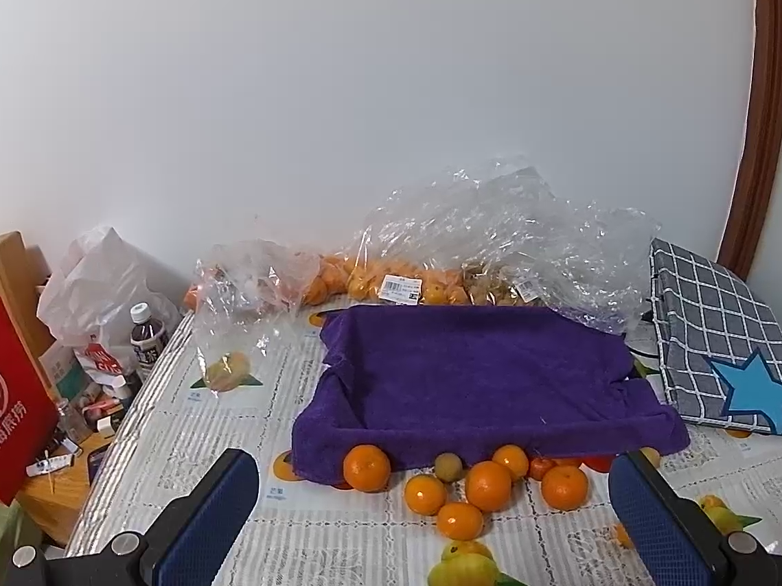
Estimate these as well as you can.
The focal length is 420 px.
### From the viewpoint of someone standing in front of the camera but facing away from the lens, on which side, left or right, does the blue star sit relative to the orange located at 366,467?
right

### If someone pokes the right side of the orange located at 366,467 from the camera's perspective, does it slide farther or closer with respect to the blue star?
farther

